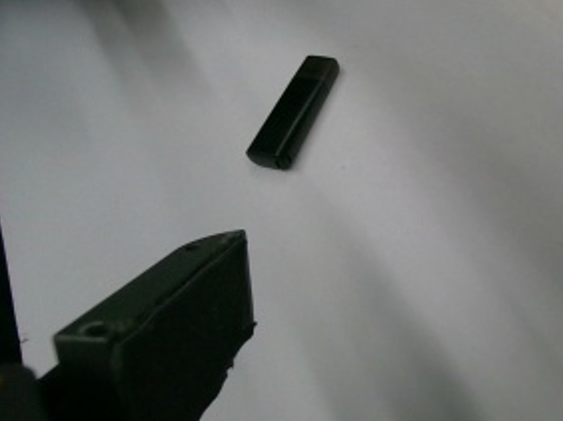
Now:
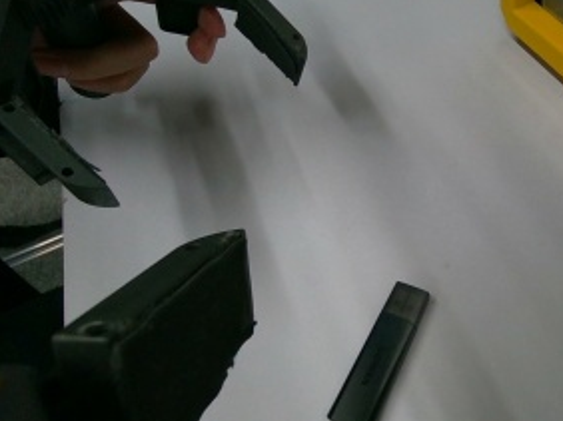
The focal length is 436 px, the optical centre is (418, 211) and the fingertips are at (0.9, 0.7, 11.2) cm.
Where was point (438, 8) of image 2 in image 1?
out of view
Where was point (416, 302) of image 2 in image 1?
[325, 67]
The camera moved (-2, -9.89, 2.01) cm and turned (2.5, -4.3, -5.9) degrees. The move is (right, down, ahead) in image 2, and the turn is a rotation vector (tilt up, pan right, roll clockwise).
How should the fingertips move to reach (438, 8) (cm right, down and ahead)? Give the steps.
In image 1: out of view, so can't triangulate
Estimated depth ≈ 31.4 cm
Right of the camera = (x − centre x) × depth ÷ focal length = (438 − 418) × 31.4 ÷ 436 = 1.4 cm
Down from the camera = (y − centre y) × depth ÷ focal length = (8 − 211) × 31.4 ÷ 436 = -14.6 cm
From the fingertips = (right, down, depth) − fingertips = (1.4, -14.6, 31.4) − (0.9, 0.7, 11.2) = (0.5, -15.3, 20.2) cm
Would the fingertips close on that exact spot? no
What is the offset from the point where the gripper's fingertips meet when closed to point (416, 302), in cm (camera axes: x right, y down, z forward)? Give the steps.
In image 1: (325, 67)
Lens distortion: small
Corrected for the turn = (325, 67) rotated by (-2.5, 4.3, 5.9) degrees = (374, 82)
Disparity in y = 82 − 302 = -220 px
Pixels from centre = 82 − 211 = -129 px
Depth = (focal length × move down − pixels from centre × move ahead) ÷ disparity = (436 × (-9.89) − (-129) × 2.01) ÷ (-220) = (-4312.04 − (-259.29)) ÷ (-220) = -4052.75 ÷ (-220) = 18.4 cm
Right of the camera = (x − centre x) × depth ÷ focal length = (416 − 418) × 18.4 ÷ 436 = -0.1 cm
Down from the camera = (y − centre y) × depth ÷ focal length = (302 − 211) × 18.4 ÷ 436 = 3.8 cm
From the fingertips = (right, down, depth) − fingertips = (-0.1, 3.8, 18.4) − (0.9, 0.7, 11.2) = (-1.0, 3.1, 7.2) cm
Would the fingertips close on that exact spot? no
